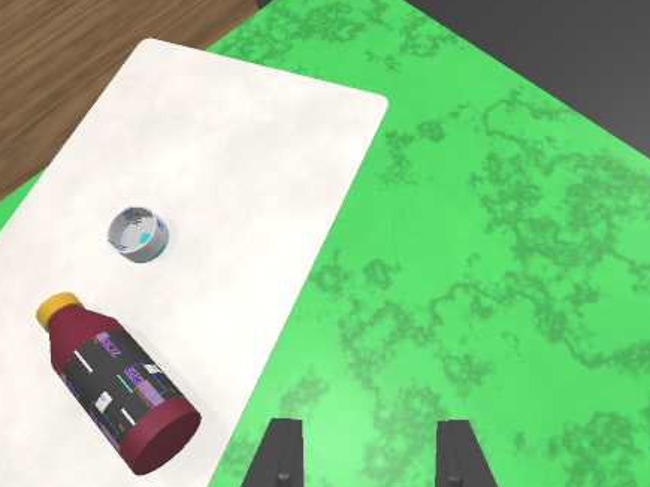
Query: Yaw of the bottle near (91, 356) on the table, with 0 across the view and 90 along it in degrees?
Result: 44 deg
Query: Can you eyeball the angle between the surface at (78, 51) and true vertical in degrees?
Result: 0 deg
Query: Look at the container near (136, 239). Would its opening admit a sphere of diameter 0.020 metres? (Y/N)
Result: Y
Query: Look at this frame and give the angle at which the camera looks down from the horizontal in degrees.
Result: 64 deg
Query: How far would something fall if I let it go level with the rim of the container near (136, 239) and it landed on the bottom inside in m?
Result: 0.018 metres
